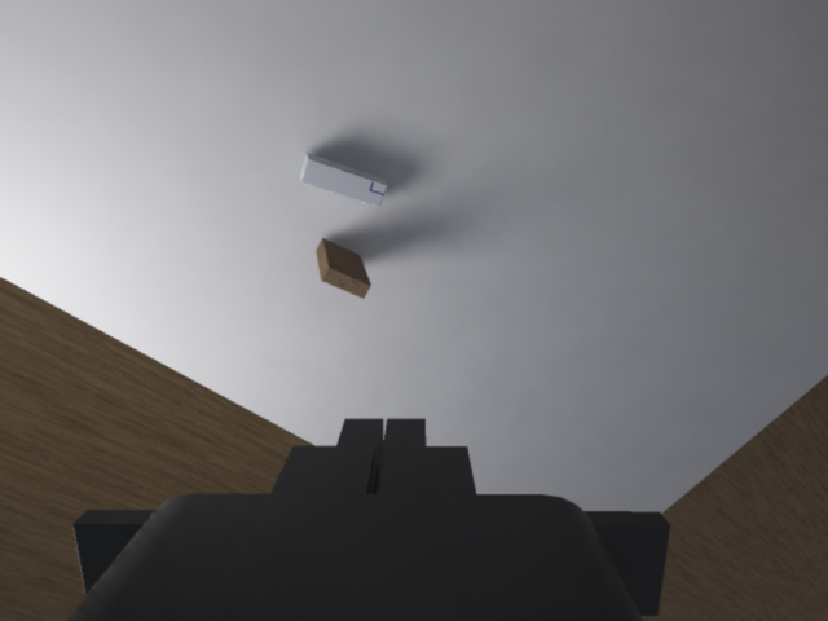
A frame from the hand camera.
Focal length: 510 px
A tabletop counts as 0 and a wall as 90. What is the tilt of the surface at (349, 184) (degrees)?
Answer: 0 degrees
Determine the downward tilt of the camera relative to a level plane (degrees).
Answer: 61 degrees
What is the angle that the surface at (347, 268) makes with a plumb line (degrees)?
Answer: 1 degree
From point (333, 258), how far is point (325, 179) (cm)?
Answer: 7.2 cm
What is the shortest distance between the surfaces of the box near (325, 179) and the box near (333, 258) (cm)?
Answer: 5.3 cm
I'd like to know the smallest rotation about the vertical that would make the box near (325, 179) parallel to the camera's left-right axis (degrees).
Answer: 21 degrees
